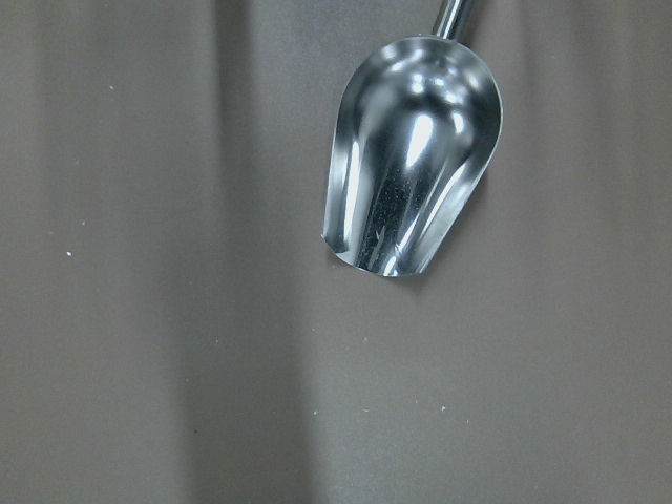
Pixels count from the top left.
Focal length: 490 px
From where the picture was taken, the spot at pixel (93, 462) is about 33.5 centimeters away.
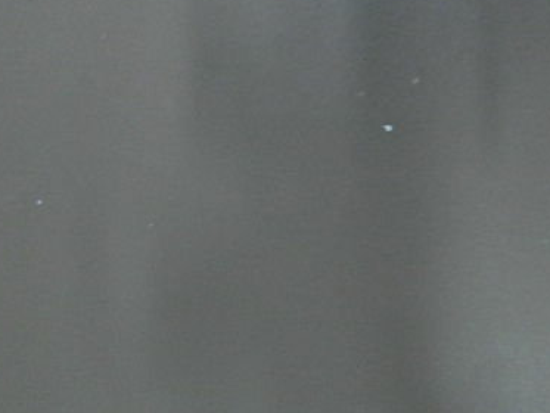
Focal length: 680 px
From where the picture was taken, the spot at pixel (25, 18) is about 32.7 centimeters away.
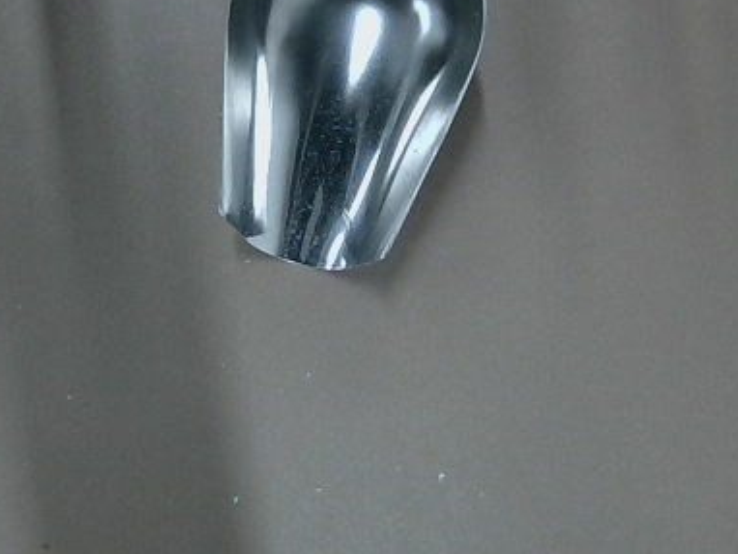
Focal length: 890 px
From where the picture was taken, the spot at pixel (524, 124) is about 37.2 centimeters away.
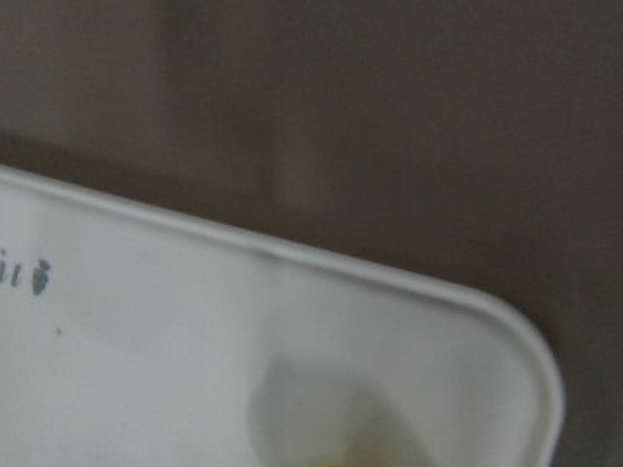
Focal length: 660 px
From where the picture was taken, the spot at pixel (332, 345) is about 22.0 centimeters away.
